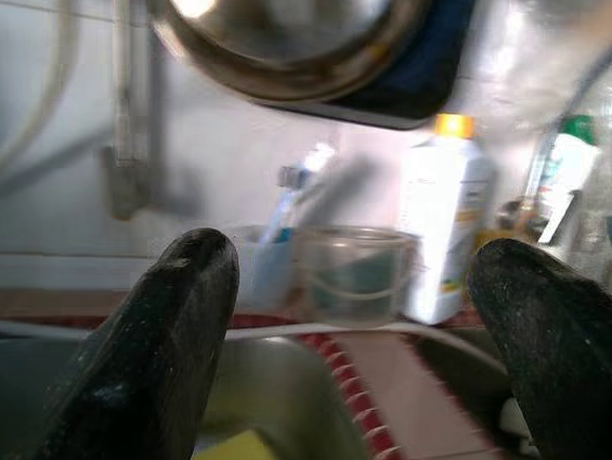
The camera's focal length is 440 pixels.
What's the depth to the point at (x=320, y=186)?
=> Depth: 0.436 m.
What's the depth to the point at (x=316, y=182)?
=> Depth: 0.428 m.
What's the depth to the point at (x=203, y=407)?
=> Depth: 0.084 m.
What's the depth to the point at (x=468, y=202)?
=> Depth: 0.458 m.
What's the depth to the point at (x=393, y=245)?
=> Depth: 0.441 m.
